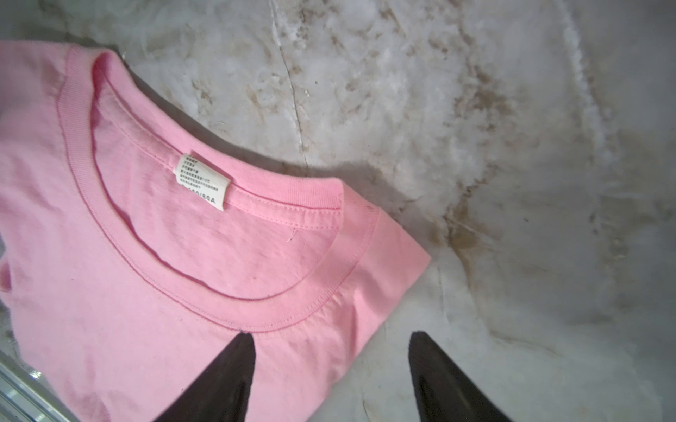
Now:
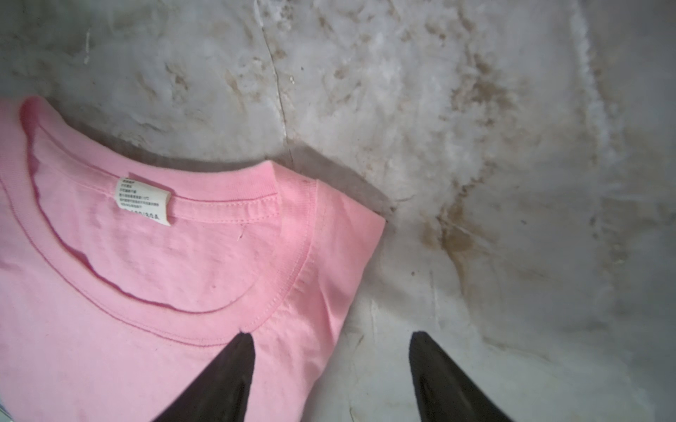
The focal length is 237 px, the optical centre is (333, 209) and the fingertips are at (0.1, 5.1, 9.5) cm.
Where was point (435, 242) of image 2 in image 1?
[442, 240]
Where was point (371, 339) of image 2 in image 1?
[382, 333]
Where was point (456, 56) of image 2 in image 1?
[458, 68]
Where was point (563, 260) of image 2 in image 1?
[565, 256]
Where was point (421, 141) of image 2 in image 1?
[427, 146]
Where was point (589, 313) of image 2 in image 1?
[593, 306]
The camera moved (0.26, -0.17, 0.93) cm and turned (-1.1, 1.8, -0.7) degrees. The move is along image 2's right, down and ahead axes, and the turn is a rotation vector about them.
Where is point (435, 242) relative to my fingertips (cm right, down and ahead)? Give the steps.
In image 1: (442, 240)
Lens distortion: small
With the camera's turn undone = (442, 240) rotated by (1.1, -1.8, 0.7) degrees = (433, 236)
Parallax in y = 236 - 242 = -6 px, too small to triangulate
Depth ~ 11.3 cm
Right of the camera = (x - centre x) * depth / focal length = (435 - 333) * 11.3 / 237 = 4.9 cm
Down from the camera = (y - centre y) * depth / focal length = (242 - 209) * 11.3 / 237 = 1.6 cm
From the fingertips = (right, down, depth) - fingertips = (4.9, 1.6, 11.3) - (0.1, 5.1, 9.5) = (4.8, -3.5, 1.8) cm
Between the fingers? no
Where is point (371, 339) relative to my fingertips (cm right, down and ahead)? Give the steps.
In image 1: (382, 333)
Lens distortion: small
With the camera's turn undone = (382, 333) rotated by (1.1, -1.8, 0.7) degrees = (372, 327)
Parallax in y = 327 - 339 = -12 px
Pixels from centre = 327 - 209 = 118 px
Depth = (focal length * move down - pixels from centre * move ahead) / parallax = (237 * (-0.17) - 118 * 0.93) / (-12) = (-40.29 - 109.74) / (-12) = -150.03 / (-12) = 12.5 cm
Right of the camera ~ 2.0 cm
Down from the camera ~ 6.4 cm
From the fingertips = (right, down, depth) - fingertips = (2.0, 6.4, 12.5) - (0.1, 5.1, 9.5) = (1.9, 1.3, 3.0) cm
Between the fingers? no
